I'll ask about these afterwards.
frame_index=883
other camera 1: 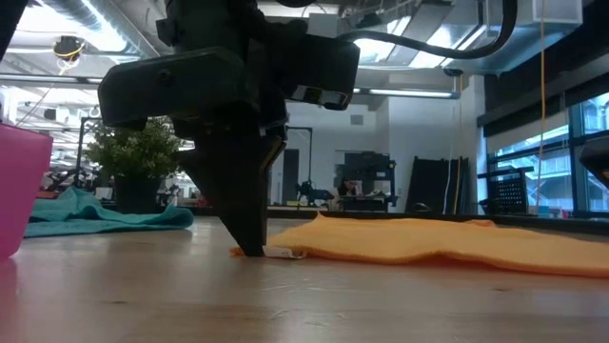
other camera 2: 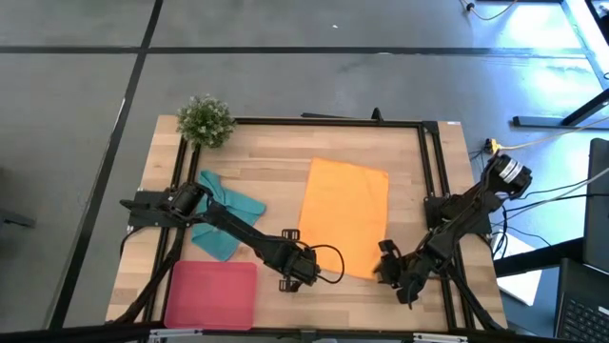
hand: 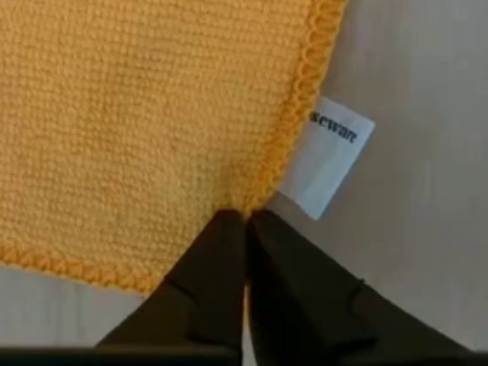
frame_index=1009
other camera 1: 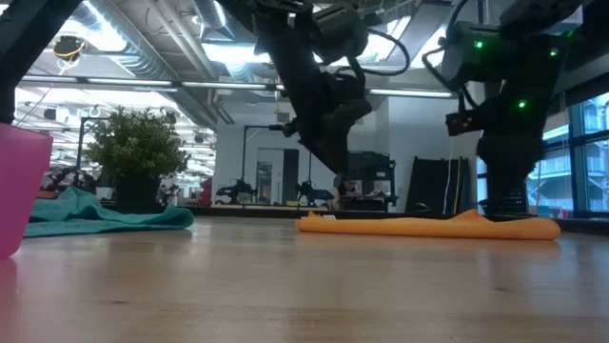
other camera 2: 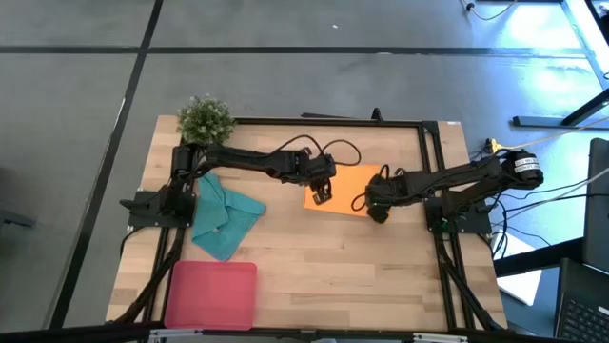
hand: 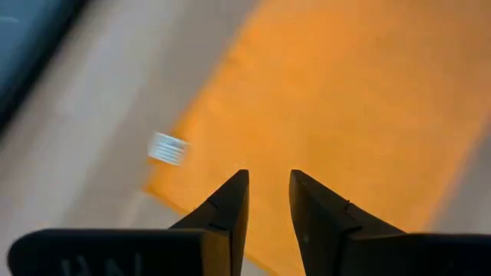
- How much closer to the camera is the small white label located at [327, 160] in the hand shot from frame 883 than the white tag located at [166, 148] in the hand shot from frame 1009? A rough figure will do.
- 4 inches
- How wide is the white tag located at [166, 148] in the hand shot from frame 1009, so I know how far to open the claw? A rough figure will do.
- 1 inch
